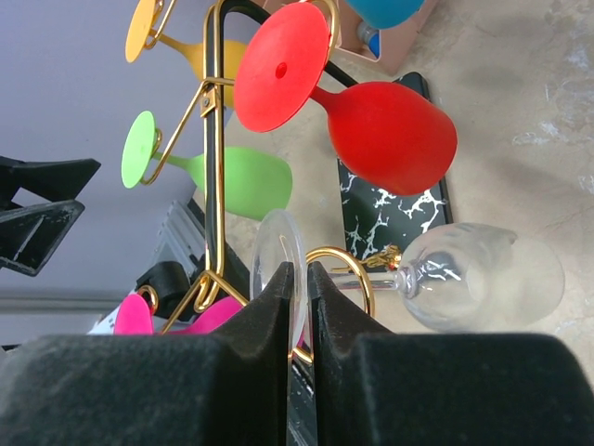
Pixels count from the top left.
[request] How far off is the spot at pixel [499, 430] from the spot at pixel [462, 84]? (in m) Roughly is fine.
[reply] ~0.49 metres
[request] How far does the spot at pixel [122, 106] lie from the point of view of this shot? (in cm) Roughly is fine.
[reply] ~67 centimetres
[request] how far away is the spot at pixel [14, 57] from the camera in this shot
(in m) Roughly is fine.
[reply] ~0.55 metres
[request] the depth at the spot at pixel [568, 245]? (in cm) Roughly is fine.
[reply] ~34 centimetres
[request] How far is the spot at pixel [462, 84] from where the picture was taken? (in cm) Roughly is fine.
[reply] ~44 centimetres
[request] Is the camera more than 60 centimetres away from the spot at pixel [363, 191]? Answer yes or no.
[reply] no
